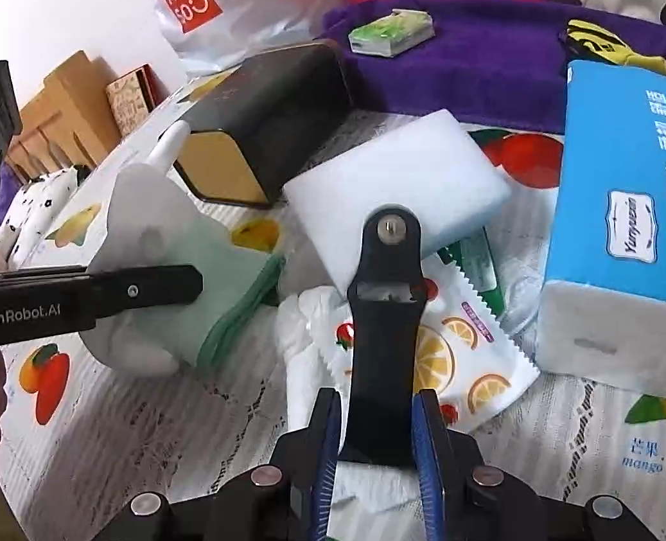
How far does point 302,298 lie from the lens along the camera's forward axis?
16.0 centimetres

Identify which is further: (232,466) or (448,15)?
(448,15)

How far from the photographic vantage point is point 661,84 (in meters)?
0.124

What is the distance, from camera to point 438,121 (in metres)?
0.166

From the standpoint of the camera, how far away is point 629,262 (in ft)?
0.275

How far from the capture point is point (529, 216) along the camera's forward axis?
0.580 feet

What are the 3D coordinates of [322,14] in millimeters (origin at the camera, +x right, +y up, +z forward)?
(-22, 321, 422)

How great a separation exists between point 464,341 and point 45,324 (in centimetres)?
14.6

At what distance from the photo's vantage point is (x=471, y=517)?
0.065 meters

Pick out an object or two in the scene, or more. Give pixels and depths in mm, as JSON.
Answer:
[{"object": "black clip", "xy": [384, 338], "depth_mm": 129}, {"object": "white foam block", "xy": [394, 184], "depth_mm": 155}]

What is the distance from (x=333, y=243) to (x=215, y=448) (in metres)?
0.099

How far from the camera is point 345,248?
15.2 cm

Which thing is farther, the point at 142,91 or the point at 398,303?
the point at 142,91

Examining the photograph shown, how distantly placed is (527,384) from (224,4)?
1.590 ft

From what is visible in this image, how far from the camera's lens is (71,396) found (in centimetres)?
20.0

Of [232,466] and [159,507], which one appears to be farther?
[232,466]

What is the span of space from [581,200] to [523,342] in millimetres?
60

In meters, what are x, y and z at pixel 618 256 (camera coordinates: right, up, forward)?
(0.076, 0.005, 0.086)
